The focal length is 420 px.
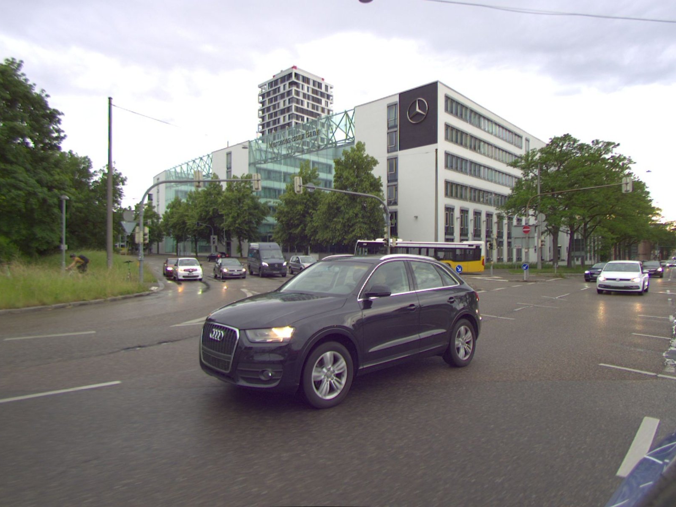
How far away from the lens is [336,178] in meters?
50.6

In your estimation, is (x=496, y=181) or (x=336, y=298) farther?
(x=496, y=181)

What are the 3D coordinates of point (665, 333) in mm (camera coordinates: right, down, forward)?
(6631, 1549, 8815)

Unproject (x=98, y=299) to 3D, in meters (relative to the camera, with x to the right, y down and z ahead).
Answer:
(-8.67, 1.60, 14.83)

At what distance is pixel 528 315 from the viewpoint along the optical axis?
37.4 feet

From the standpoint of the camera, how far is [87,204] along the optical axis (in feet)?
134

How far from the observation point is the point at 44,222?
25.9 m

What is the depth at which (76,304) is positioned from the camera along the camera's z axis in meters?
13.8

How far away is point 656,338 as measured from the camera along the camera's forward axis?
8274mm

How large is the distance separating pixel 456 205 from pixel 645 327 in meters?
46.9

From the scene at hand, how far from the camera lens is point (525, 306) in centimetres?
1353

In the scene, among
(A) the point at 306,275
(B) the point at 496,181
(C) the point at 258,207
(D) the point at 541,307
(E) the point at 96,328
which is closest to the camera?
(A) the point at 306,275

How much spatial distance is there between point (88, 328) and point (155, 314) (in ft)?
8.44

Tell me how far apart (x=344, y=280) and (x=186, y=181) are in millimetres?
19338

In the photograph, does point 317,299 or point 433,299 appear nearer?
point 317,299

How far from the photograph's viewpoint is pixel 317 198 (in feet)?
182

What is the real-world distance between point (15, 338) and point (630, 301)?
17.8 m

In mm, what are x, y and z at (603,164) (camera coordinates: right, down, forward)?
(27366, -8858, 44407)

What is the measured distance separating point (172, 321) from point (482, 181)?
187ft

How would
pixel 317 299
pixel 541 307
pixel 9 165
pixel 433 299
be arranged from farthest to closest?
pixel 9 165 > pixel 541 307 > pixel 433 299 > pixel 317 299

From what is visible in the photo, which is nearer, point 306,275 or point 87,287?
point 306,275

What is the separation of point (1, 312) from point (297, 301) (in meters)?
11.4

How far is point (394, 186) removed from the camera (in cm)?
5578
